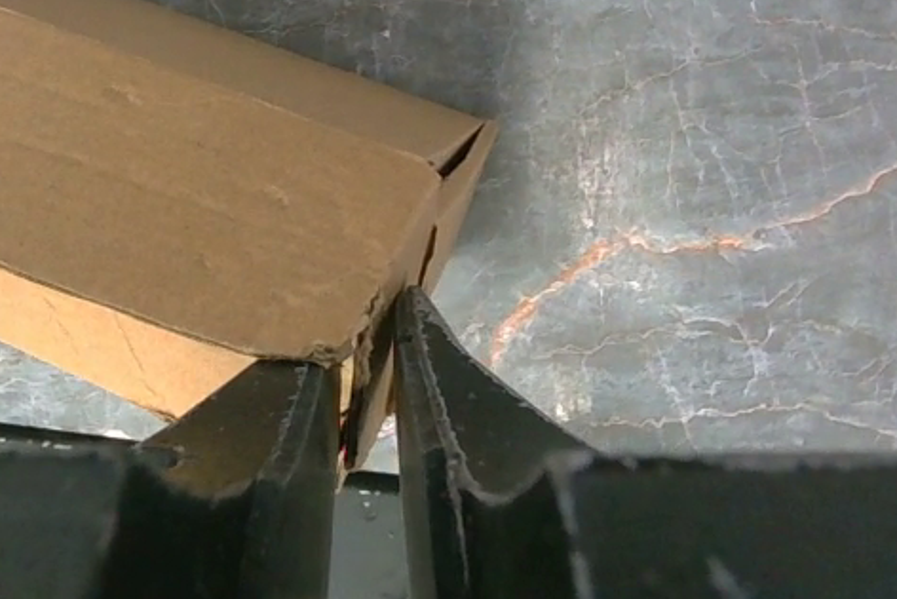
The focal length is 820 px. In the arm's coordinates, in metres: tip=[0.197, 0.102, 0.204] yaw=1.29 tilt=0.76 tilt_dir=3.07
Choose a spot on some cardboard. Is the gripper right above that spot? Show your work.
Cardboard: at (151, 196)
Spot straight below the gripper: (365, 302)
Gap right in the image ≈ -0.041 m
Gap up in the image ≈ 0.018 m
Image right, in the arm's axes = (cos(yaw), sin(yaw)) = (cos(1.29), sin(1.29)) = (0.277, 0.961)
Image up, in the arm's axes = (-sin(yaw), cos(yaw)) = (-0.961, 0.277)
Move = gap right * image right + gap up * image up = -0.041 * (0.277, 0.961) + 0.018 * (-0.961, 0.277) = (-0.029, -0.034) m
New position = tip + move = (0.197, 0.102) + (-0.029, -0.034) = (0.168, 0.068) m
Distance to move = sqrt((-0.029)^2 + (-0.034)^2) = 0.045 m
Lined up (within 0.02 m)? 0.045 >= 0.02, so no
